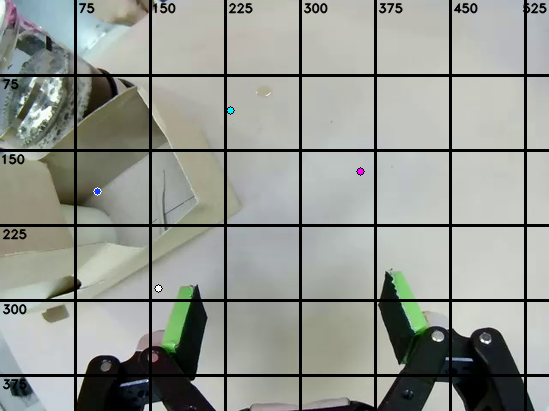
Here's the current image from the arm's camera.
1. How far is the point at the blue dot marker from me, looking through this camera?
~264mm
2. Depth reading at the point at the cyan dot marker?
~252mm
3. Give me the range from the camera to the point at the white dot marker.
~252mm
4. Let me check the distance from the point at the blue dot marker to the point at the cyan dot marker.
~148mm
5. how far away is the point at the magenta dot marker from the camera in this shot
~236mm
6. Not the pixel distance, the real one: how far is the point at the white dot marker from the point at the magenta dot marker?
~195mm
